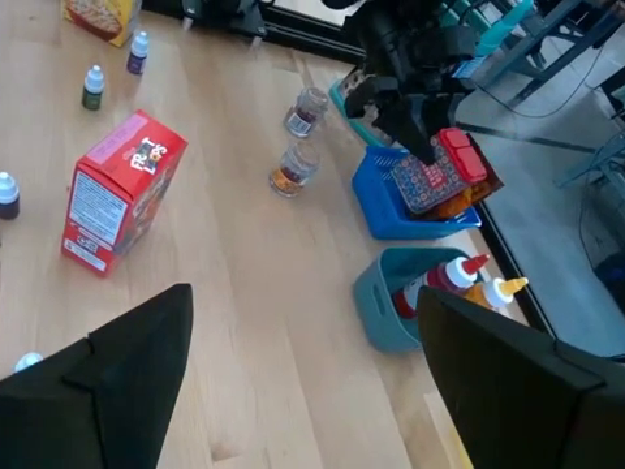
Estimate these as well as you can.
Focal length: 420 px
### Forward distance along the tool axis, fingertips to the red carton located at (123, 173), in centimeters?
The red carton located at (123, 173): 16.7 cm.

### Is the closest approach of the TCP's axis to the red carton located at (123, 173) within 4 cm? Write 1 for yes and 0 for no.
0

